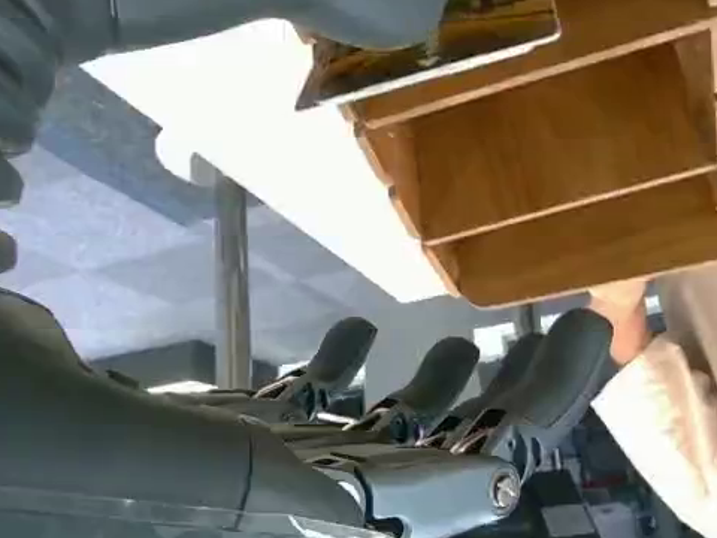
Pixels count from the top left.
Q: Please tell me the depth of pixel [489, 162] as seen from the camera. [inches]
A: 9.5 inches
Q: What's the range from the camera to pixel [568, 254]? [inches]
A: 9.6 inches
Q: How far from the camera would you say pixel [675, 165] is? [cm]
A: 20.3 centimetres
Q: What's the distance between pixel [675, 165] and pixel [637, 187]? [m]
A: 0.014 metres
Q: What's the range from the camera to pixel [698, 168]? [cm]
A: 19.9 centimetres
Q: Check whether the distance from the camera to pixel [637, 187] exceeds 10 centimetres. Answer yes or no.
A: yes
